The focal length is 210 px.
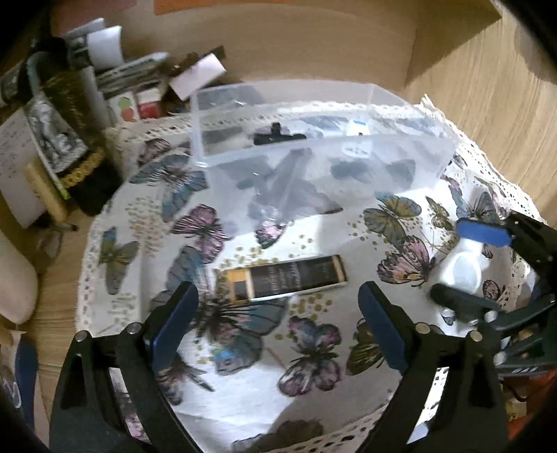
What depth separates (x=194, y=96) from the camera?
0.177 m

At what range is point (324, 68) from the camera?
31.9 cm

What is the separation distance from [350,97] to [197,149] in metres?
0.261

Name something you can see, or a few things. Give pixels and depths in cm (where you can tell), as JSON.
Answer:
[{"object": "dark wine bottle", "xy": [65, 138]}, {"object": "butterfly-print cloth", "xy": [243, 348], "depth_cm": 11.2}, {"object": "wooden back wall", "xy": [313, 41], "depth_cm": 27.0}, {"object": "clear plastic box", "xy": [324, 146]}, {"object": "light", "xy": [462, 267]}]

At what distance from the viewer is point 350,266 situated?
0.149m

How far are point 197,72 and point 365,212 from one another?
0.261 meters

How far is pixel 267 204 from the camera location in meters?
0.145

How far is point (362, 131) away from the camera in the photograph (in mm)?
211

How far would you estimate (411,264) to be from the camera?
15.0 centimetres

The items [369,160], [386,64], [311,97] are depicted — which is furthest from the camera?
[386,64]

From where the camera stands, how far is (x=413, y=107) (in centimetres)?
20.0

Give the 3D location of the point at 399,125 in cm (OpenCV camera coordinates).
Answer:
(16.4, -13.4, 23.4)

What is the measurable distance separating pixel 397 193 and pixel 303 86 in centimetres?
17.3

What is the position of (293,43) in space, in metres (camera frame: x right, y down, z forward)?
(0.026, -0.309, 0.266)

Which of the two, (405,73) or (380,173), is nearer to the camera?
(380,173)

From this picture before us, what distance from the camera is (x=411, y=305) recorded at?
0.128 m

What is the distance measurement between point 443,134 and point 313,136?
0.546 feet

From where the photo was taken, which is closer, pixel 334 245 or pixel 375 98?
pixel 334 245
